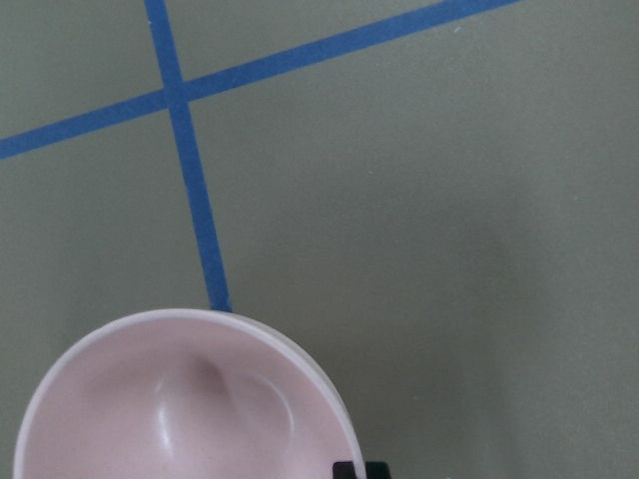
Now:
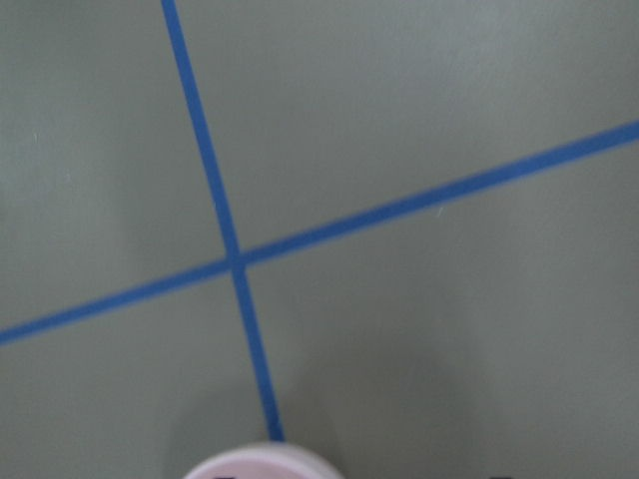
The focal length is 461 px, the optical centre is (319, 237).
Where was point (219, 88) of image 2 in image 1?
out of view
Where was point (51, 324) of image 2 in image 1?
out of view
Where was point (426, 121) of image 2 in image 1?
out of view
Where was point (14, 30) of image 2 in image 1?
out of view
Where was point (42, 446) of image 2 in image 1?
out of view
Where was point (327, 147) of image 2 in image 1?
out of view
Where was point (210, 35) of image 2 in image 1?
out of view
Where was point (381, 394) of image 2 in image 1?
[423, 201]
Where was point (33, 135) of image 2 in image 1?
out of view
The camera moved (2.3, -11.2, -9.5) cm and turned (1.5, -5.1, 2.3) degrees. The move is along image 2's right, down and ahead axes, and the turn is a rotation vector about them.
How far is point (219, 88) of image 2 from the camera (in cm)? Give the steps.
Match in image 1: out of view, so can't triangulate
Depth: about 32.8 cm
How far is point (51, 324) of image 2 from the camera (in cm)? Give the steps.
Match in image 1: out of view, so can't triangulate
Depth: about 35.2 cm
